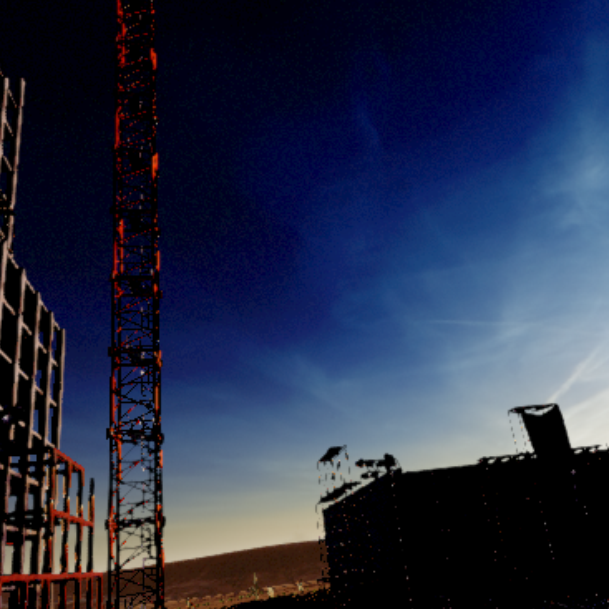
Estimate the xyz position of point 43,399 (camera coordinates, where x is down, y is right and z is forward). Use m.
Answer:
(9.06, -22.45, 50.45)

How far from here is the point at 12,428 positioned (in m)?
41.6

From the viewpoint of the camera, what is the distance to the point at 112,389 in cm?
3258

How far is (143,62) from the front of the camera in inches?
1840

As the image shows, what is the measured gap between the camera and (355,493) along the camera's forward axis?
158 feet

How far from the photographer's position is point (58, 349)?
56818 millimetres

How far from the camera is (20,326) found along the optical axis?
45.5m

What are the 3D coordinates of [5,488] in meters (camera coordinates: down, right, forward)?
(13.40, -20.42, 39.41)

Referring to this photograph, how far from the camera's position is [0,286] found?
42178 millimetres

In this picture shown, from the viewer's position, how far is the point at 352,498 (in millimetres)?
47085

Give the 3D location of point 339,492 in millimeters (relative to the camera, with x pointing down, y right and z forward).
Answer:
(18522, 3743, 49513)

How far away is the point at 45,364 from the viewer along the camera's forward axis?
51.9 m
